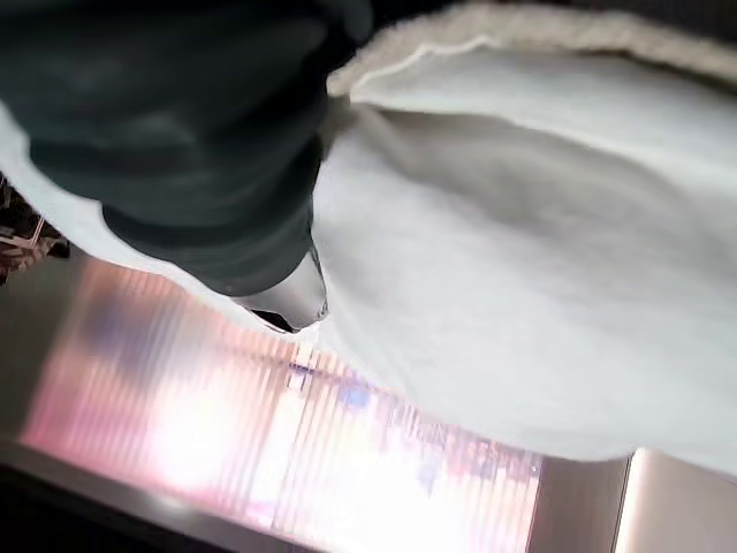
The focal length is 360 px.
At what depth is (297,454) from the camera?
1605 millimetres

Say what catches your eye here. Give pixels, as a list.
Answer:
- duvet (519, 266)

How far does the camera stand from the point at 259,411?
1622 mm
